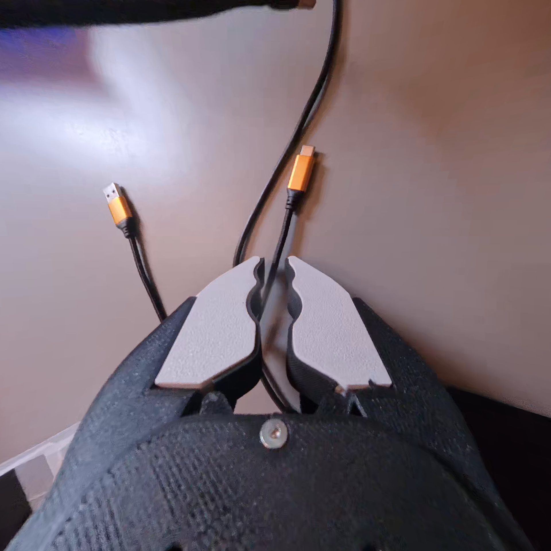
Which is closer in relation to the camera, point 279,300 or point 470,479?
point 470,479

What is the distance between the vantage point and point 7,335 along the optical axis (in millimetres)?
214

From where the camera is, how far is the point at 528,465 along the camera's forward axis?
0.350 feet

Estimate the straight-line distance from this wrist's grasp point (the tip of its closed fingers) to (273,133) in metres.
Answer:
0.08

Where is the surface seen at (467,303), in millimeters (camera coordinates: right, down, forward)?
(104, 15, 125)

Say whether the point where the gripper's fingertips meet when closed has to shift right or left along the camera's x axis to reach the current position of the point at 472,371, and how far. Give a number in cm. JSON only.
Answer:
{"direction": "right", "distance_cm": 10.8}

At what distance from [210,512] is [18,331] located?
0.28 meters

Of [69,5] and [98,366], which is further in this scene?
[98,366]

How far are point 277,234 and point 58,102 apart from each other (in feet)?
0.69

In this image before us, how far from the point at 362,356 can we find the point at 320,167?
0.373ft

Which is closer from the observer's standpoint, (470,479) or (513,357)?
(470,479)

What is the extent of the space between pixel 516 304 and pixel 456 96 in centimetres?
11.3

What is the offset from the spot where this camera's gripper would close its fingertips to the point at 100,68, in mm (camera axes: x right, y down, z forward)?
(-131, -146, 29)

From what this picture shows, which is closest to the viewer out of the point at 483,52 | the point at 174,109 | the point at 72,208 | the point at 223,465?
the point at 223,465

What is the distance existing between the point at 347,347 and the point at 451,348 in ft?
0.31

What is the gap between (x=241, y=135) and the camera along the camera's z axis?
150 mm

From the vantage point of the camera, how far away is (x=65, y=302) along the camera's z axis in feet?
0.64

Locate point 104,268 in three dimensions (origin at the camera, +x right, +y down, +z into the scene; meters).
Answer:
(-0.135, -0.006, 0.183)

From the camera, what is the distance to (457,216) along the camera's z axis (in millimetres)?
124

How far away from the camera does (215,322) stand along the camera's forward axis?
83 millimetres

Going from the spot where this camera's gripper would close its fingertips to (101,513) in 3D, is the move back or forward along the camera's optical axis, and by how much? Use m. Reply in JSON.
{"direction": "back", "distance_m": 0.105}

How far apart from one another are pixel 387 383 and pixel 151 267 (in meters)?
0.17

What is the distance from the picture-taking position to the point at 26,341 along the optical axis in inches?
8.20

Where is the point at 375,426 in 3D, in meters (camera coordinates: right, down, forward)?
(0.022, 0.034, 0.051)

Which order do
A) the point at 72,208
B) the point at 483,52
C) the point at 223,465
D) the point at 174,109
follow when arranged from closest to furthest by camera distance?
the point at 223,465, the point at 483,52, the point at 174,109, the point at 72,208

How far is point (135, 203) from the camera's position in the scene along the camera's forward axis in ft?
0.57

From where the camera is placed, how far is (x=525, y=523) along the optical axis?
107 mm
